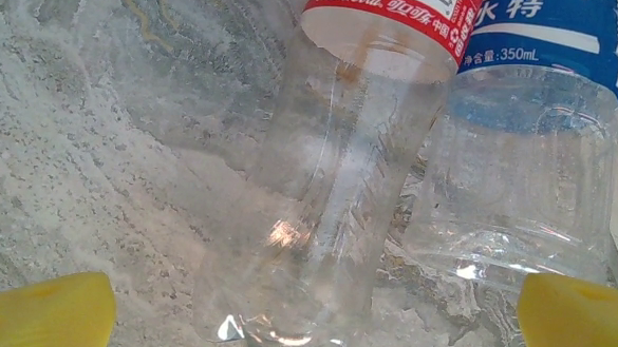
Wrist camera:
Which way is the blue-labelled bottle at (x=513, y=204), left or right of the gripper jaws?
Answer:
I'm going with right.
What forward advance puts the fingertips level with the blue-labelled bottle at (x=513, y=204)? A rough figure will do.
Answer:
Still 4 cm.
